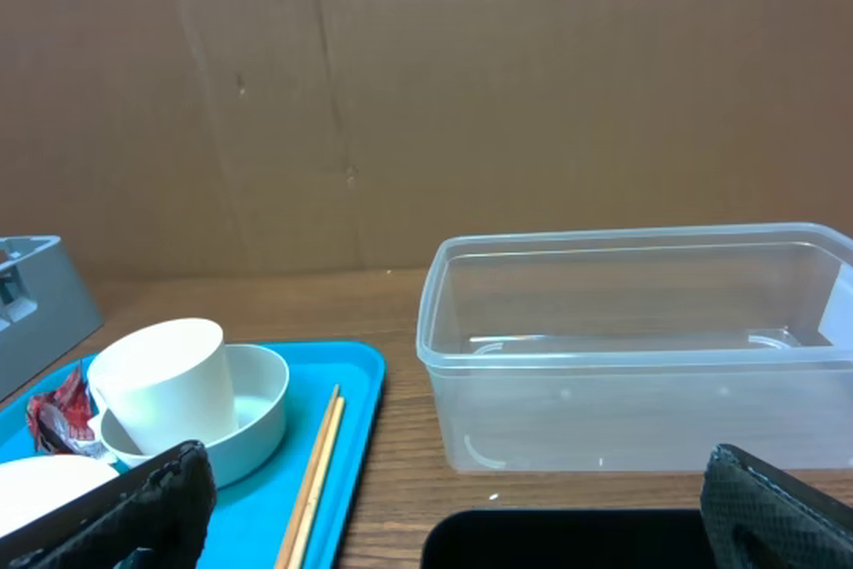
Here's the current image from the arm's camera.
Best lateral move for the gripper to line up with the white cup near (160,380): left.
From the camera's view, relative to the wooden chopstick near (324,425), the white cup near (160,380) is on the left.
